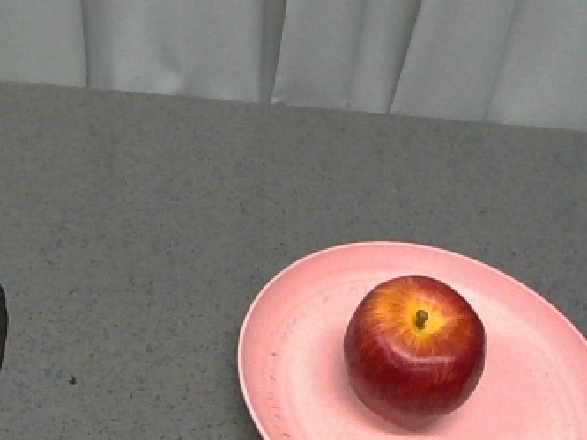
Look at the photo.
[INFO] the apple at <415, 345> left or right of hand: Right
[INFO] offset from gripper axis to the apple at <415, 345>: Right 9.1 centimetres; down 20.5 centimetres
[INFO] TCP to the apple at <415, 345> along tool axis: 20.1 centimetres
